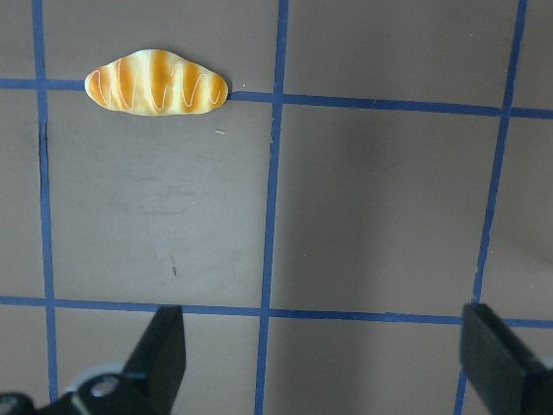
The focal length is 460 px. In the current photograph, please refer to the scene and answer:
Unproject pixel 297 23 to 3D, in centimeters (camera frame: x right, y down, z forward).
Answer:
(2.1, -17.9, 44.6)

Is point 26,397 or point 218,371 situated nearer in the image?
point 26,397

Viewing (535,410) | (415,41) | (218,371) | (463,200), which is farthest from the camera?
(218,371)

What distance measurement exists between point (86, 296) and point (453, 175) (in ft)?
1.366

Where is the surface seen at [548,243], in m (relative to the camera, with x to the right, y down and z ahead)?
(0.298, 0.040, 0.497)

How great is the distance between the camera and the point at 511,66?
1.494 feet

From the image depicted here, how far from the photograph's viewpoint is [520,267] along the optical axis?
50.3 centimetres

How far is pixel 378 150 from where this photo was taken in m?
0.474

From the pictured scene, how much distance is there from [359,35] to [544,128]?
0.216 metres

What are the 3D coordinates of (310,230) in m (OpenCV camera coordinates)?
(0.036, 0.025, 0.494)

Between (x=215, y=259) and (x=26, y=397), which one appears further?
(x=215, y=259)

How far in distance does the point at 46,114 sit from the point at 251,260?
25.5 cm

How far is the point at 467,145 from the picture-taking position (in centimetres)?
47.3

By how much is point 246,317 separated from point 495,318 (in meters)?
0.409

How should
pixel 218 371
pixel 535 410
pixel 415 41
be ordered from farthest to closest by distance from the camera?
pixel 218 371
pixel 415 41
pixel 535 410

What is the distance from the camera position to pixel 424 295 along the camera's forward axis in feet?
1.674

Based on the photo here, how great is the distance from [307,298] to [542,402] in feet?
1.399

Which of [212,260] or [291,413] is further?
[291,413]

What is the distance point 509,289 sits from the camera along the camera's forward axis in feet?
1.668

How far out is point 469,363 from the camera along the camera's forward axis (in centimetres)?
13.7

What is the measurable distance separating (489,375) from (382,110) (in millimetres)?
374

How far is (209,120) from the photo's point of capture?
46.7 centimetres

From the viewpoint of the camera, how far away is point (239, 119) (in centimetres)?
46.7
